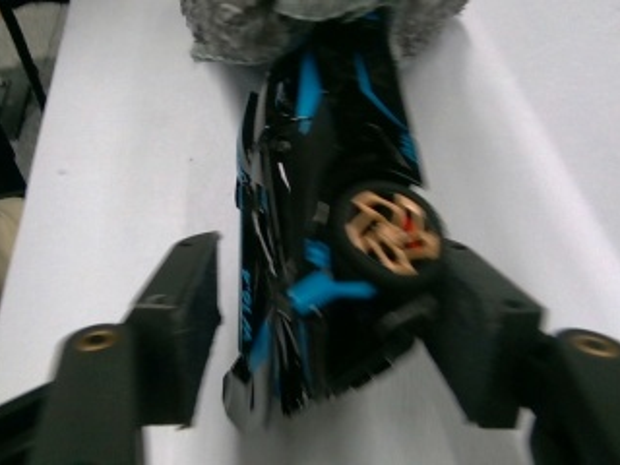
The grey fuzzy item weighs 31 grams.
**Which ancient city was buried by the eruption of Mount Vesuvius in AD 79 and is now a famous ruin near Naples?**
Pompeii

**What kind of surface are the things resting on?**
They are resting on a plain white surface, like a tabletop.

**how far apart the gold-spoked wheel at pixel <388, 233> and the car at pixel <320, 223>
Give it in centimeters.**
1

**What's the as-the-crow-flies distance from point <95, 66> to point <400, 219>? Give it in centimeters.**
20

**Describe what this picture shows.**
A shiny black and blue object with a gold-spoked wheel on it lies between dark gripper fingers on a white surface, with something grey and fuzzy behind it.

**Guess how far point <597, 165> is from the lens. Give it in centimeters.**
18

**Estimate the distance from the camera to the gold-spoked wheel at pixel <388, 233>. Give it in centimeters.**
7

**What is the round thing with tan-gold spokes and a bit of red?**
A wheel

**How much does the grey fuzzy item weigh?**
31 grams

